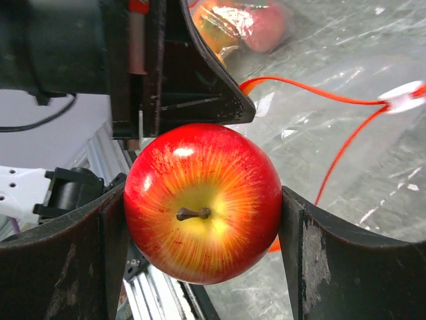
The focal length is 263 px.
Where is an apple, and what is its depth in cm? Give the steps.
Pixel: (203, 210)
Opposite edges: (147, 147), (259, 260)
Size in the image = sqrt((259 - 147)**2 + (260 - 147)**2) = 159 px
Real size ~ 7.1 cm
Distance from the camera = focal length * real size / size in the image = 263 * 7.1 / 159 = 11.7 cm
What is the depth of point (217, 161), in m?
0.11
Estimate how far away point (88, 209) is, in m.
0.10
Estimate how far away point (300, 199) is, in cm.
11.5
